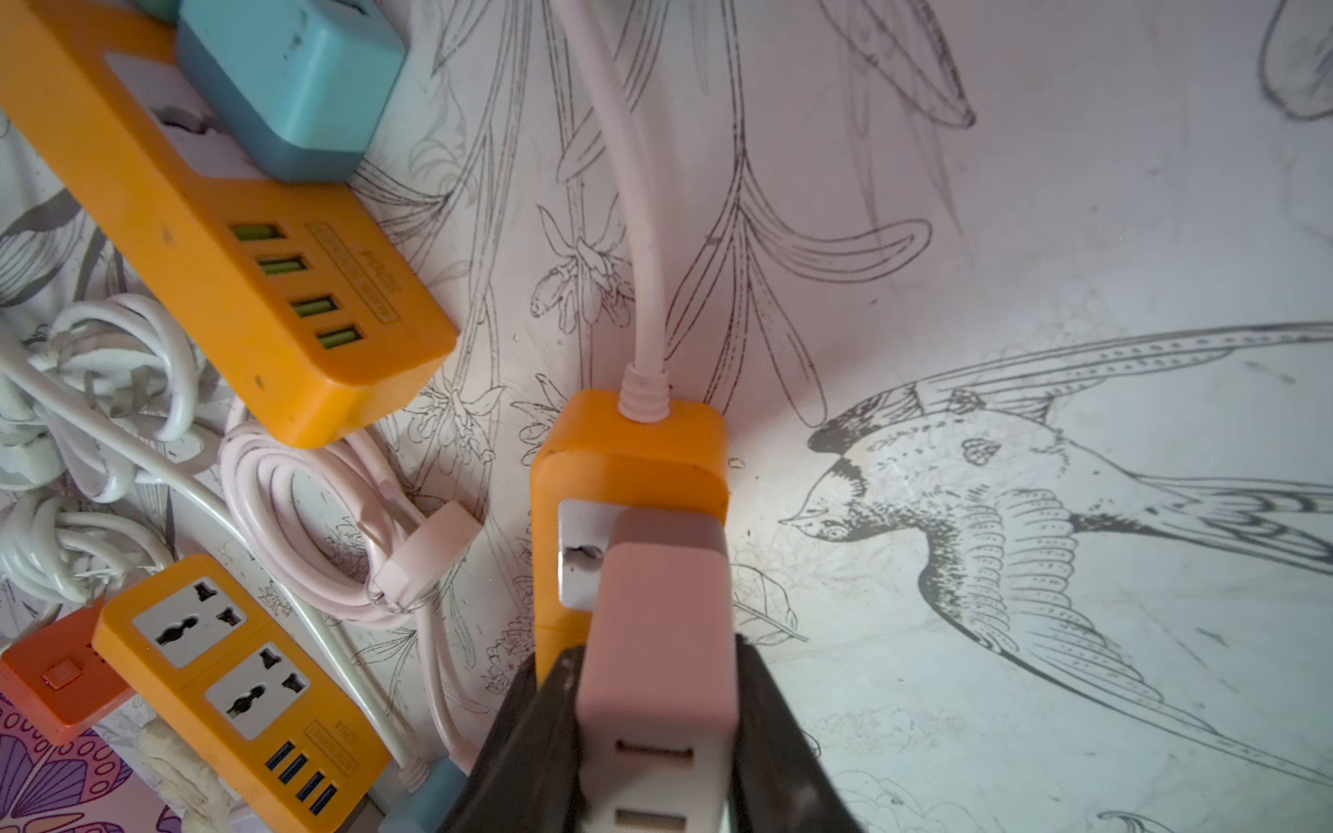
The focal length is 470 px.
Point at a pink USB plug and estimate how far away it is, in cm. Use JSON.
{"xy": [659, 701], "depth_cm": 7.1}
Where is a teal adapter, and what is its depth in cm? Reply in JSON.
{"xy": [294, 67], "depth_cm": 11.2}
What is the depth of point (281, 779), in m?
0.24
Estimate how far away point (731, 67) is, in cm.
10.6
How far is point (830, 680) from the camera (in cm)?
15.6
